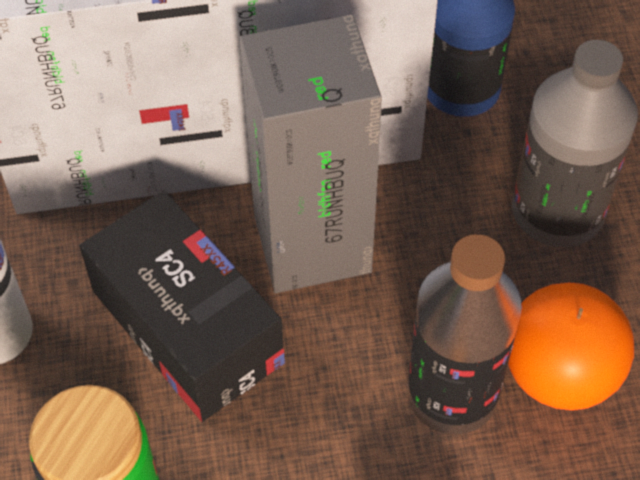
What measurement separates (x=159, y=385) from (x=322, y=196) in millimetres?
177

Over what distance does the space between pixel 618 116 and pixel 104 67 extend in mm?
336

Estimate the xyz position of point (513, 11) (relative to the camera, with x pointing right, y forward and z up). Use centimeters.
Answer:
(14.1, 95.8, 16.6)

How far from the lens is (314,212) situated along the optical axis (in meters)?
0.863

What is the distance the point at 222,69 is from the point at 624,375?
0.331 m

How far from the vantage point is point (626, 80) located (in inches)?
41.05

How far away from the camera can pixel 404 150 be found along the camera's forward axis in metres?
0.988

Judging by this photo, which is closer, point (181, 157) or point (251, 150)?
point (251, 150)

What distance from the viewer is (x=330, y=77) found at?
2.573 feet

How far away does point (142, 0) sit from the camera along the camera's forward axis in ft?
2.660

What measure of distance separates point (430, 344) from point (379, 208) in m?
0.204

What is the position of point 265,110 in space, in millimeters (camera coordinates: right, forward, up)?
(-32, 771, 76)

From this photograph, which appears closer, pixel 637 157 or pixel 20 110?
pixel 20 110

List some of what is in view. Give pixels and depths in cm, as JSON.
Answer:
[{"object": "bottle", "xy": [574, 148], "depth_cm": 86.0}]

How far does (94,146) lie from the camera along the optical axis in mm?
923

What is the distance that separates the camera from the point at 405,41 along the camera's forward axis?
0.882 metres

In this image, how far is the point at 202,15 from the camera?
82.9 centimetres

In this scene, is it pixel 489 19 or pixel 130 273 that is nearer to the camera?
pixel 130 273
